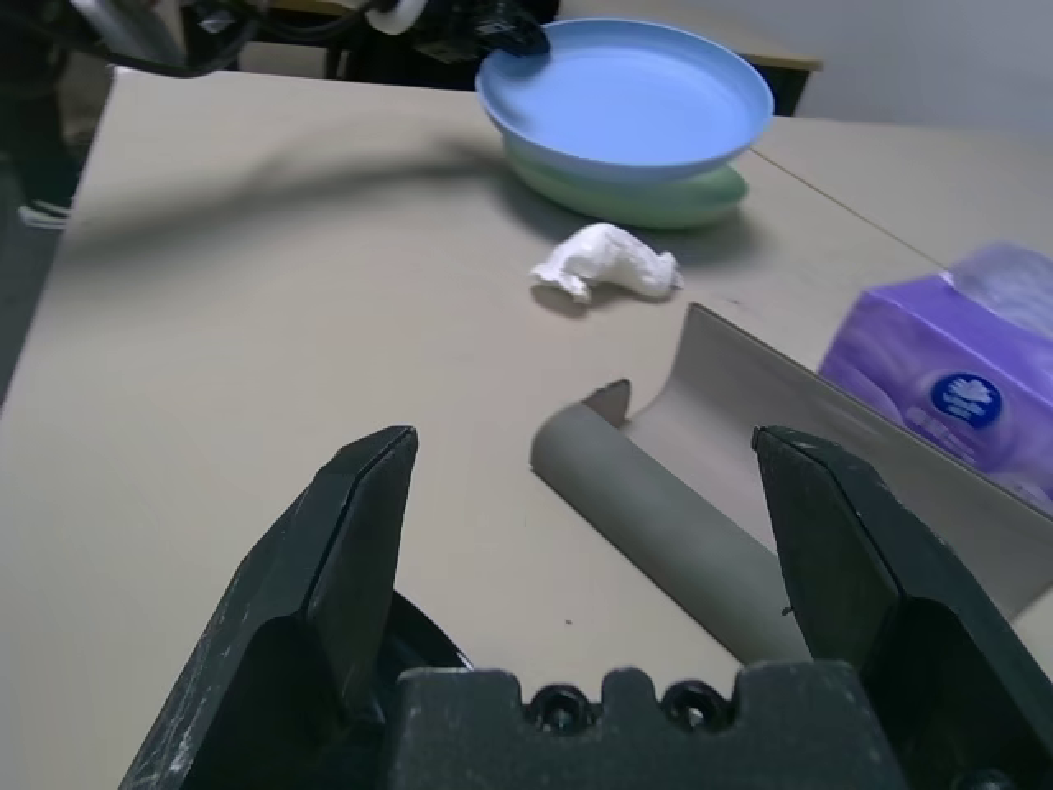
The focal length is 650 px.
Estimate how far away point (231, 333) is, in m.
0.283
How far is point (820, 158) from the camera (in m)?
0.718
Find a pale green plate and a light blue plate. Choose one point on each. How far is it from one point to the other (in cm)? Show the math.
Pale green plate: pixel (696, 201), depth ≈ 44.1 cm
Light blue plate: pixel (630, 102), depth ≈ 46.1 cm
Difference across the image ≈ 8.8 cm
Depth difference = 46.1 - 44.1 = 2.0 cm
Distance = √(difference across the image² + depth difference²) = √(8.8² + 2.0²) = 9.0 cm
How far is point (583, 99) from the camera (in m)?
0.461
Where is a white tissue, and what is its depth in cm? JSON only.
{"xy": [601, 254], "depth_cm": 34.5}
